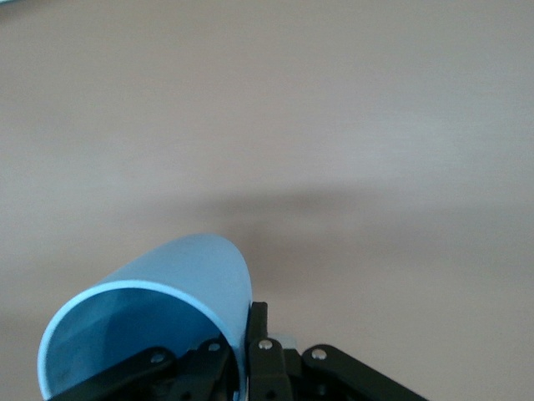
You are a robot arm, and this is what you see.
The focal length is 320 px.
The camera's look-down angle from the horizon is 75°.
